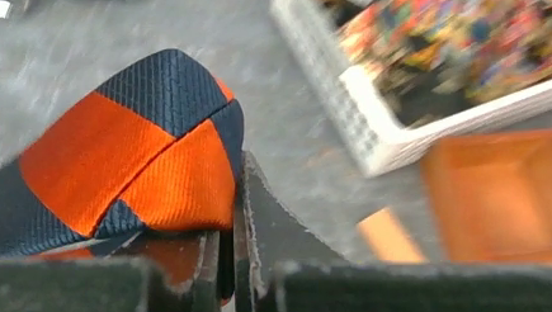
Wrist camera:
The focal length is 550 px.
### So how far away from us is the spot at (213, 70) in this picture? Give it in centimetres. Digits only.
47.6

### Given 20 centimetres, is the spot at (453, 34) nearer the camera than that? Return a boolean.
false

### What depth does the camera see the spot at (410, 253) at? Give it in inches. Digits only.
16.2

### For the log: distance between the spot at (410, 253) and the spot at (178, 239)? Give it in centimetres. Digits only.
34.6

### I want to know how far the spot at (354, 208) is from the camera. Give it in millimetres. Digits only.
434

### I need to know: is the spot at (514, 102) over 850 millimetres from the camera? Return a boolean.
false

